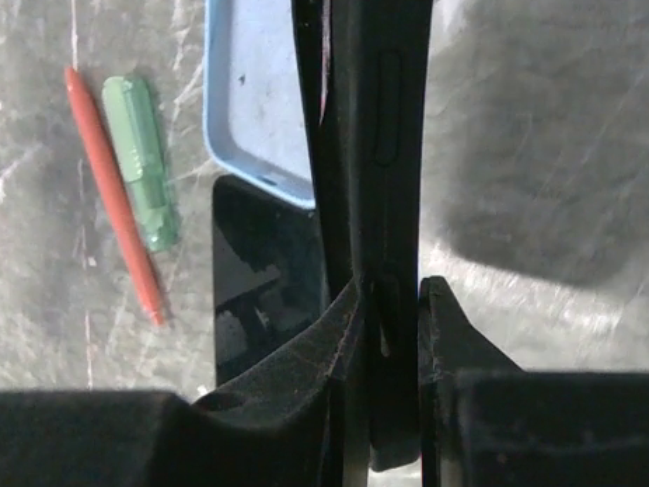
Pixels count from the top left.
Input: Guess how far the surface at (x=529, y=141) is from the lens. Answer in meters.
Output: 0.172 meters from the camera.
Input: Estimate how far from the lens the surface at (x=379, y=63) is. Answer in meters.
Output: I'd estimate 0.087 meters.
Input: Checking: how far is the surface at (x=339, y=385) from my camera right now (meters)?
Output: Close to 0.085 meters.
Input: What's the depth of the surface at (x=276, y=340) in this frame (meters)?
Output: I'd say 0.267 meters.
Input: camera to the surface at (x=217, y=82) distance pls
Answer in meters.
Output: It's 0.255 meters away.
